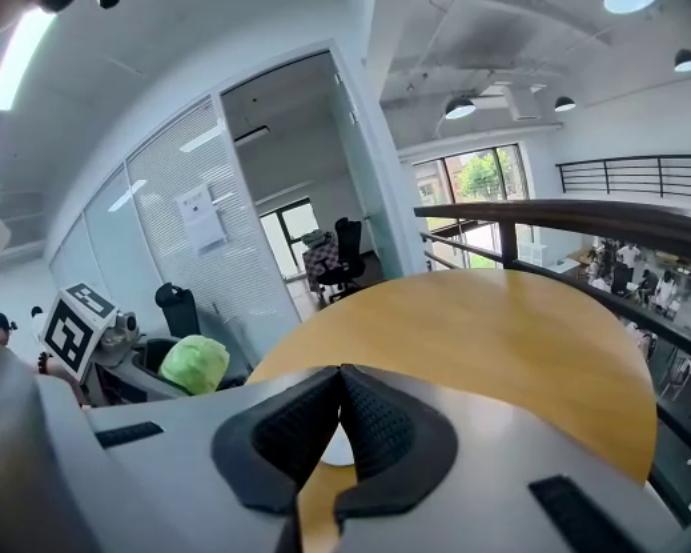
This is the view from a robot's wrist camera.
The range from the camera to the cabbage located at (x=196, y=364) is 0.17 m.
Between the spot at (x=253, y=91) and the white dish located at (x=334, y=449), the lens is nearest to the white dish located at (x=334, y=449).
Judging by eye, the spot at (x=342, y=228) is 2.58 m from the camera.
The scene depth at the spot at (x=296, y=188) is 3.99 m.
From the viewpoint of this photo, the spot at (x=422, y=112) is 3.42 m away.
Of the spot at (x=294, y=217) and the spot at (x=273, y=196), the one nearer the lens is the spot at (x=273, y=196).
From the cabbage located at (x=196, y=364) to the spot at (x=296, y=188) it is 4.40 m.
